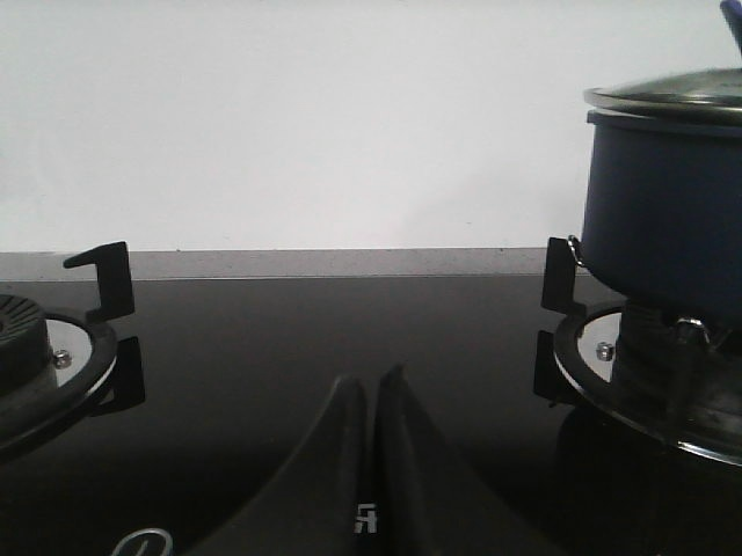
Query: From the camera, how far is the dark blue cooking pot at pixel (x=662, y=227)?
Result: 25.4 centimeters
